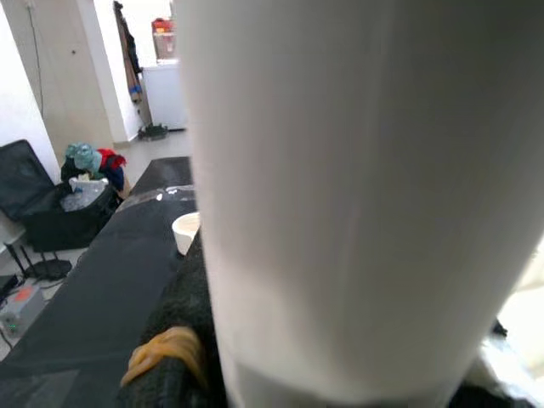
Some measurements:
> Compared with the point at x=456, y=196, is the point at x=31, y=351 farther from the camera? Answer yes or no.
yes
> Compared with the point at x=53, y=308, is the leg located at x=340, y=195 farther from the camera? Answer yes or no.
no
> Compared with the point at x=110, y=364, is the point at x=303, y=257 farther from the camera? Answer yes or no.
no
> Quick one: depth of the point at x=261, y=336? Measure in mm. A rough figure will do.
around 61 mm
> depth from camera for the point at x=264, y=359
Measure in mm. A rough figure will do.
around 63 mm
